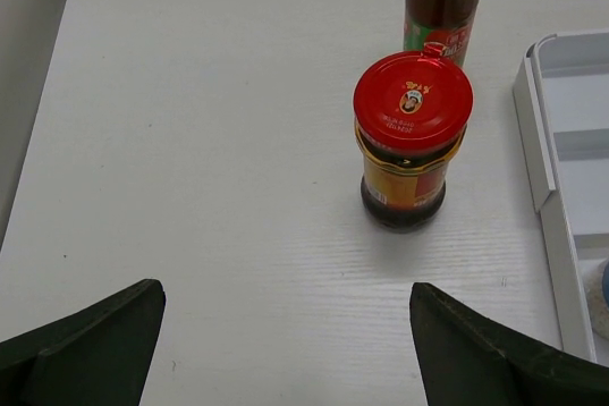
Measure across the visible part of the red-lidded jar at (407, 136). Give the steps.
Actual span ≈ 6.0 cm
Endpoints: (357, 139), (463, 133)
Apparent span = √((463 − 357)² + (139 − 133)²) = 106 px
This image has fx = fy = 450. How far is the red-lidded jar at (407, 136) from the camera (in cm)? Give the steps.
Depth = focal length × actual span ÷ apparent span = 450 × 6.0 ÷ 106 = 25.5 cm
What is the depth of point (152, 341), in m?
0.143
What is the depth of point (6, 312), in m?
0.401
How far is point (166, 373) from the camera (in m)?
0.357
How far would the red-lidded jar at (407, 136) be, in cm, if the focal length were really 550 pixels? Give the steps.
Depth = focal length × actual span ÷ apparent span = 550 × 6.0 ÷ 106 = 31.1 cm
